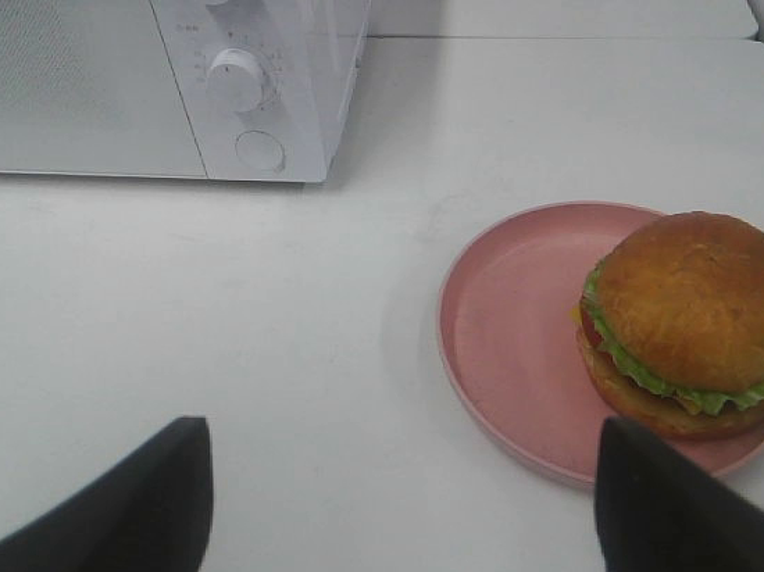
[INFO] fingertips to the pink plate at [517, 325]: 33 cm
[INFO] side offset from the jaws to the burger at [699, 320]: 14 cm to the right
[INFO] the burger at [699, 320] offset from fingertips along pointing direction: 20 cm
